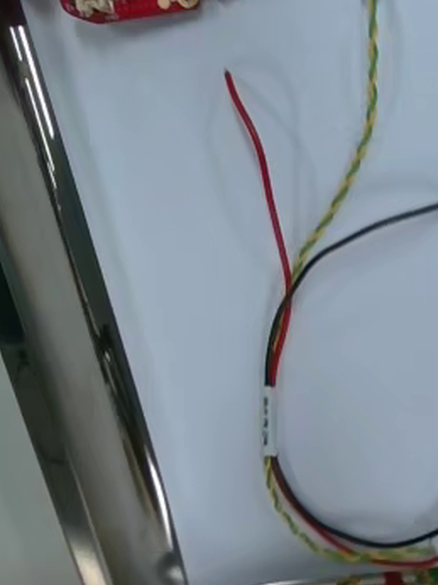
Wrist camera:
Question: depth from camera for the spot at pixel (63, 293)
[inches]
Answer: 8.6in or so.

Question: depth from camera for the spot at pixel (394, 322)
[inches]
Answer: 7.9in or so.

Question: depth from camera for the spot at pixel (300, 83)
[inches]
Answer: 7.7in or so.

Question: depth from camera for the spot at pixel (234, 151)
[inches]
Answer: 8.1in or so.

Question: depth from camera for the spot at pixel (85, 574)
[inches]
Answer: 8.4in or so.

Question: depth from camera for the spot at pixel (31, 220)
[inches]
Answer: 8.3in or so.

